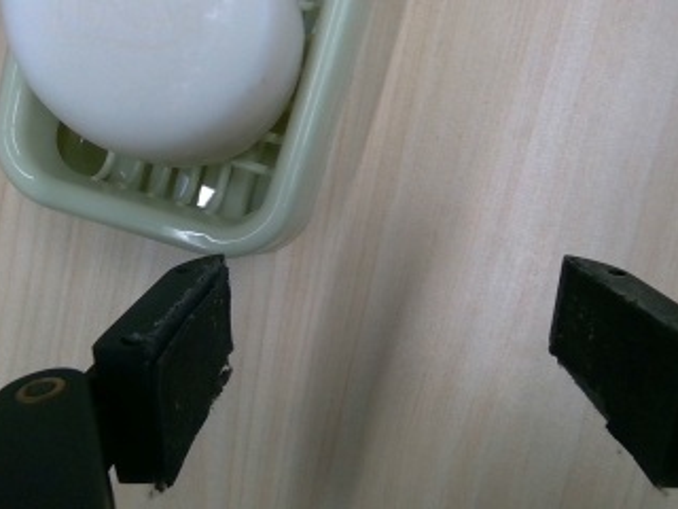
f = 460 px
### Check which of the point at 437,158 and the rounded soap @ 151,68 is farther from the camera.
point at 437,158

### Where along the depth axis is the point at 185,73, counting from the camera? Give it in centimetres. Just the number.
10.1

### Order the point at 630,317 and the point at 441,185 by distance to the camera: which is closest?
point at 630,317

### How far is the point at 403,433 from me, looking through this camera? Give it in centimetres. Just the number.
16.0

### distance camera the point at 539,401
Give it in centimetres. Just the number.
15.6

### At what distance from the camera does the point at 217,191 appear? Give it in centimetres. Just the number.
14.1

